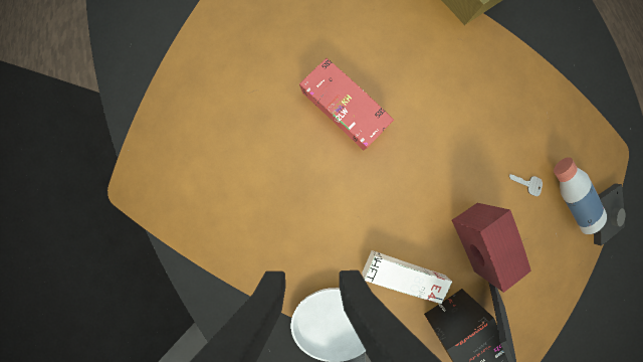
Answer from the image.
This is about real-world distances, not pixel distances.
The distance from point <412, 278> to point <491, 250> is 3 inches.
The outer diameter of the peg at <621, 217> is 1 inch.
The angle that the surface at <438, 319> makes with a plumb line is 0°.
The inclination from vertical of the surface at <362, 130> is 90°.
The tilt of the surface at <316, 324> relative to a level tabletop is 0°.
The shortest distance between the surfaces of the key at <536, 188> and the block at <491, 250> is 2 inches.
